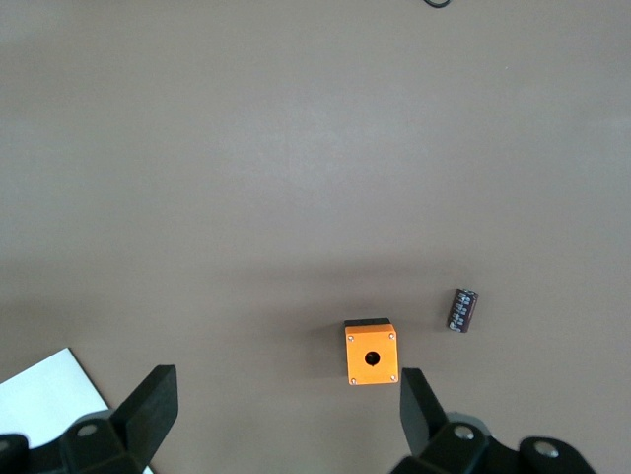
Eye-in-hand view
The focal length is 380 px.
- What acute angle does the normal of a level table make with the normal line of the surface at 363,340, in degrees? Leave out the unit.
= 6
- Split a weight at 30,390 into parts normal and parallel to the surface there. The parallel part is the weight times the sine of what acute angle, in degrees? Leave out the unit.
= 84
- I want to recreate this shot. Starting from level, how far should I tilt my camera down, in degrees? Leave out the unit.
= 83
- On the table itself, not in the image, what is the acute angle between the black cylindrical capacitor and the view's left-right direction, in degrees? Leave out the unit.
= 74
